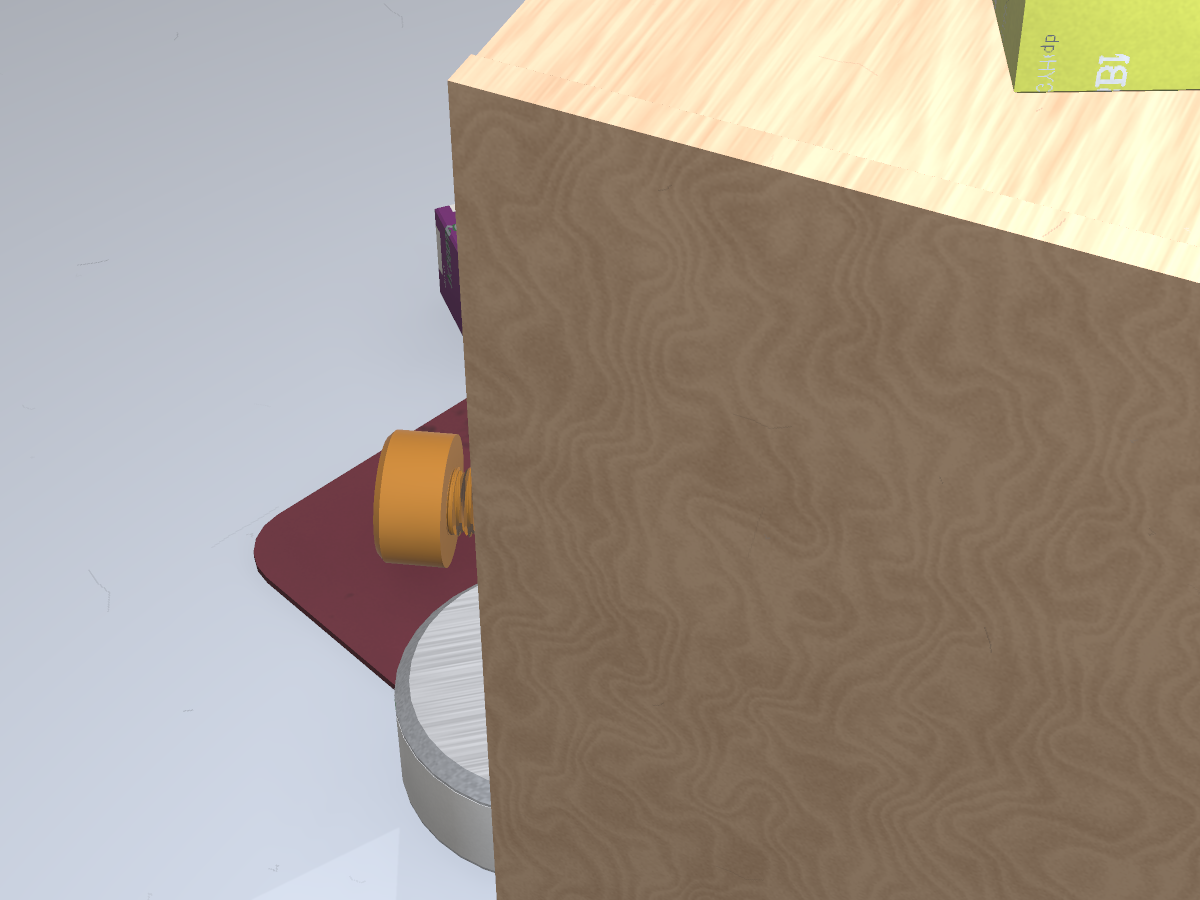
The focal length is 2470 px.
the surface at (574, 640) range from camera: 42.6cm
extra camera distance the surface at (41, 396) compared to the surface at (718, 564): 36.6cm
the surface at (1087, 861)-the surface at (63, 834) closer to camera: The surface at (1087, 861)
